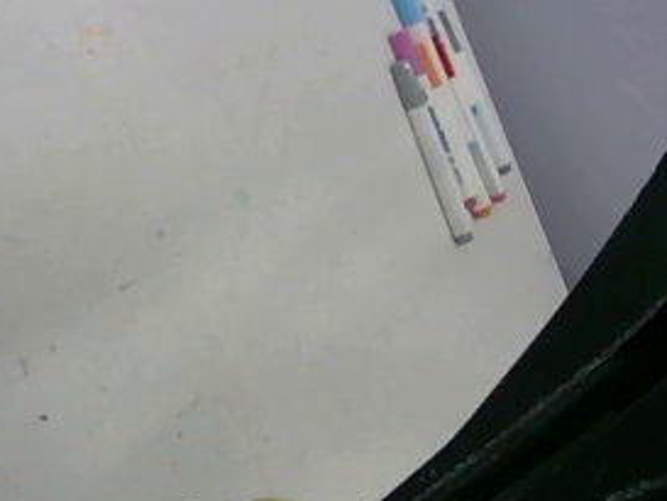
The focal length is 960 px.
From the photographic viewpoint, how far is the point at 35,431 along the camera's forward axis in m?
0.352

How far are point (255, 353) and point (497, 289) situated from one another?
25.2 cm

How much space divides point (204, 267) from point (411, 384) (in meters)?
0.163

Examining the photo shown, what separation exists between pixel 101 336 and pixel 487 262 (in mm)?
333

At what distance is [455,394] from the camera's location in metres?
0.581

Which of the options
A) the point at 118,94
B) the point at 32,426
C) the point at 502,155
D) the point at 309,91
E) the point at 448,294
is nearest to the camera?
the point at 32,426

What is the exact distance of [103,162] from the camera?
412 millimetres

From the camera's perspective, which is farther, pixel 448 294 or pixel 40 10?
pixel 448 294

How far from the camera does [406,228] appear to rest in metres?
0.584

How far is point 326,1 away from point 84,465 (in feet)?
1.064

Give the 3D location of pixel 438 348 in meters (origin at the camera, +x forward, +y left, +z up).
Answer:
(0.579, -0.064, -0.060)

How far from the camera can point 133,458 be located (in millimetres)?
382

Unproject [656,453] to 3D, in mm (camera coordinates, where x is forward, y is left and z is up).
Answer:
(150, -52, -33)

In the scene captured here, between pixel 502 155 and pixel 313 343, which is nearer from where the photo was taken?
pixel 313 343

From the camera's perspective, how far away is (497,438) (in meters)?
0.163

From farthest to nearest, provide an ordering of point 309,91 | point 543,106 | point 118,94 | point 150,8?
1. point 543,106
2. point 309,91
3. point 150,8
4. point 118,94

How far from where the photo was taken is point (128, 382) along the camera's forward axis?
391 millimetres

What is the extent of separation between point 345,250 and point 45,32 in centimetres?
19.6

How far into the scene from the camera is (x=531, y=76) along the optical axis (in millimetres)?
746

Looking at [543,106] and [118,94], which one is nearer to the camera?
[118,94]

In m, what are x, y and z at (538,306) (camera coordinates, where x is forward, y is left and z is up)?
(0.697, -0.152, -0.042)

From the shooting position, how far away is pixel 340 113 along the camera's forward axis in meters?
0.560

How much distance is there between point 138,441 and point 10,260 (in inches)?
3.41
